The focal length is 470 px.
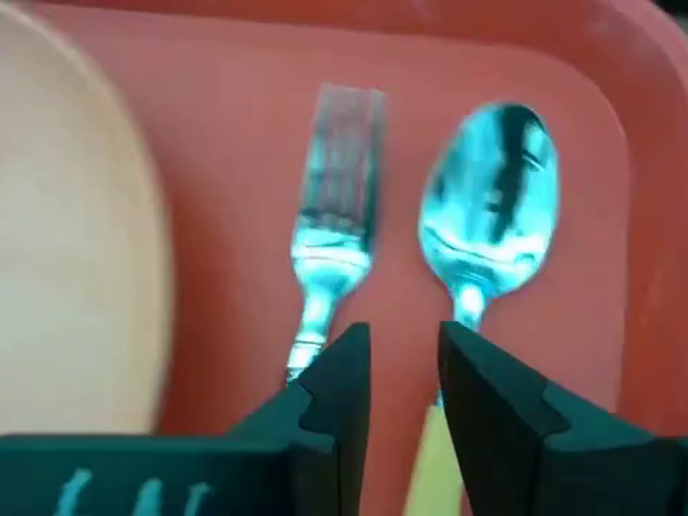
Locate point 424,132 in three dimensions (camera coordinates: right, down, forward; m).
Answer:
(0.027, -0.042, 0.154)

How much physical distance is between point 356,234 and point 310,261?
0.017m

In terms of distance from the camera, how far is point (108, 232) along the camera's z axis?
149 millimetres

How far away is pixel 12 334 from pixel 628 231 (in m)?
0.193

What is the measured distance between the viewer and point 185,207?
157 millimetres

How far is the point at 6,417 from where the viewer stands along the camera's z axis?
0.138m

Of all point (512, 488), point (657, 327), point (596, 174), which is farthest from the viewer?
point (596, 174)

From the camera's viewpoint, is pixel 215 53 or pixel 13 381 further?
pixel 215 53

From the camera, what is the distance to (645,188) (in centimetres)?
13.7

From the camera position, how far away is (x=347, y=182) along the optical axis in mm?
151

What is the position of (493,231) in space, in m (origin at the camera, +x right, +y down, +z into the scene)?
(0.044, -0.008, 0.134)

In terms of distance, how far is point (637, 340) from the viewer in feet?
0.420

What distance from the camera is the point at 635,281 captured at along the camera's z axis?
133mm

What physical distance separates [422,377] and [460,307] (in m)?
0.024

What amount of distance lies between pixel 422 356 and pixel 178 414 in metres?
0.077

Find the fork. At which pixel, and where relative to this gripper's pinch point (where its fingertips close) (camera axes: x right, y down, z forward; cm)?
(334, 215), offset (-1.7, -3.3, 4.0)

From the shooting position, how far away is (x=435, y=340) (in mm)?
138

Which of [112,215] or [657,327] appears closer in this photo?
[657,327]
